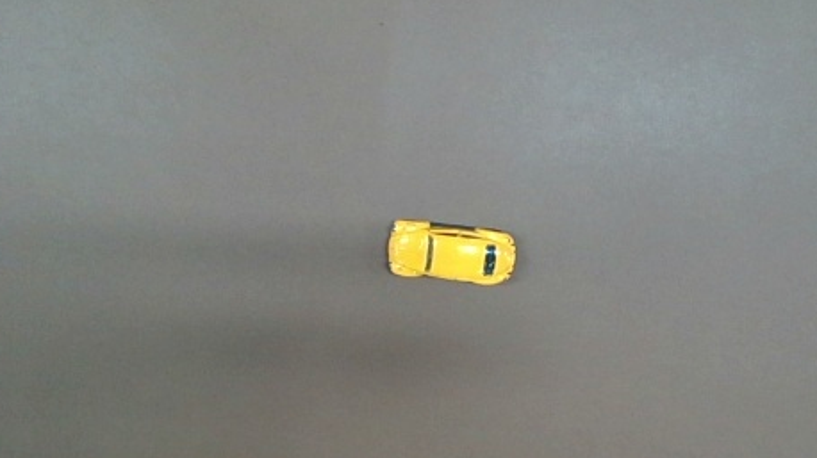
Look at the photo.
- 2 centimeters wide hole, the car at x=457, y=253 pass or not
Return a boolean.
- false
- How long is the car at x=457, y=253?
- close to 10.4 centimeters
